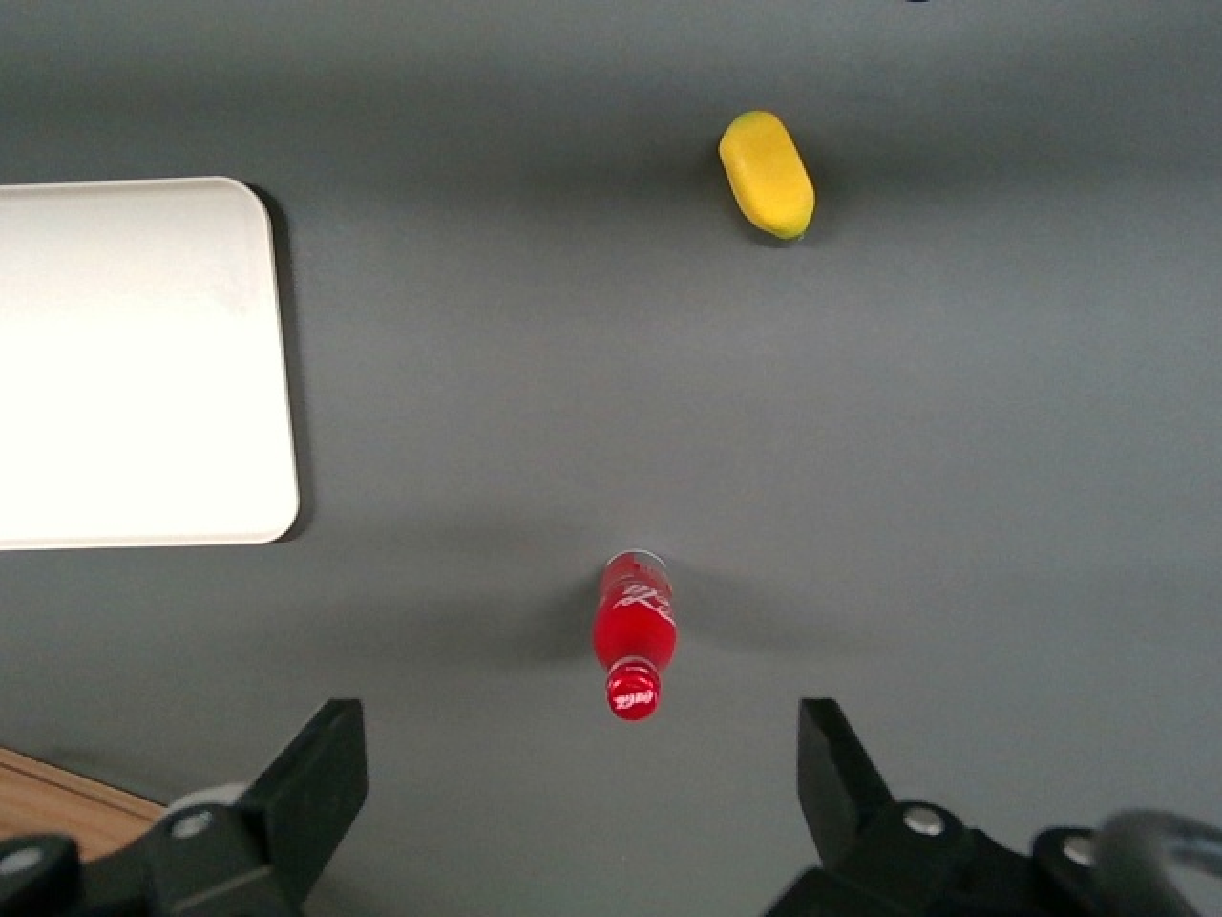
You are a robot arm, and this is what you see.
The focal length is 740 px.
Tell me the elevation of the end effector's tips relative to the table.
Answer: Approx. 400 mm.
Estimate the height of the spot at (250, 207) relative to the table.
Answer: Approx. 0 mm.
